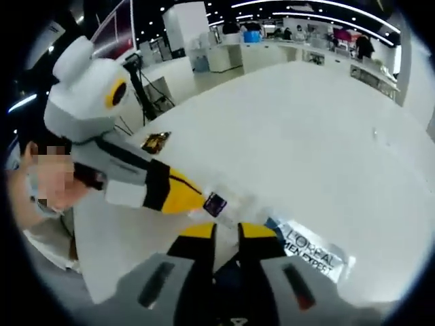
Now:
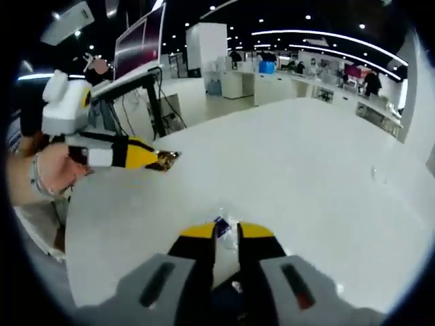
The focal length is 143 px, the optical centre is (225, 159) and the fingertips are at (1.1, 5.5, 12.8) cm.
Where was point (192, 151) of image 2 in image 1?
[183, 130]
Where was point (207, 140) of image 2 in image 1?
[196, 115]
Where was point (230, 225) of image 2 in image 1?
[226, 200]
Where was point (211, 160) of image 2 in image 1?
[202, 134]
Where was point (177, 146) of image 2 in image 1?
[166, 127]
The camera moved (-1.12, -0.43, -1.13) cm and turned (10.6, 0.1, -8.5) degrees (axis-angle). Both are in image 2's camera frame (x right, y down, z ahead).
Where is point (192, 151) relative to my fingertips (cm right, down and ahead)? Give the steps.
Same point in image 1: (183, 130)
Lens distortion: small
Corrected for the turn = (183, 130) rotated by (-10.6, -0.1, 8.5) degrees = (186, 151)
Disparity in x = 186 − 192 = -6 px, too small to triangulate
Depth ≈ 28.4 cm
Right of the camera = (x − centre x) × depth / focal length = (192 − 225) × 28.4 / 143 = -6.6 cm
Down from the camera = (y − centre y) × depth / focal length = (151 − 159) × 28.4 / 143 = -1.6 cm
Offset = (right, down, depth) − fingertips = (-6.6, -1.6, 28.4) − (1.1, 5.5, 12.8) = (-7.7, -7.1, 15.6) cm
Would the fingertips close on that exact spot? no
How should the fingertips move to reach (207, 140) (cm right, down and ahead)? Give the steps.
Same point in image 1: (196, 115)
Lens distortion: small
Corrected for the turn = (196, 115) rotated by (-10.6, -0.1, 8.5) degrees = (202, 139)
Disparity in x = 202 − 207 = -5 px, too small to triangulate
Depth ≈ 31.5 cm
Right of the camera = (x − centre x) × depth / focal length = (207 − 225) × 31.5 / 143 = -4.0 cm
Down from the camera = (y − centre y) × depth / focal length = (140 − 159) × 31.5 / 143 = -4.2 cm
Offset = (right, down, depth) − fingertips = (-4.0, -4.2, 31.5) − (1.1, 5.5, 12.8) = (-5.1, -9.7, 18.7) cm
Would the fingertips close on that exact spot? no
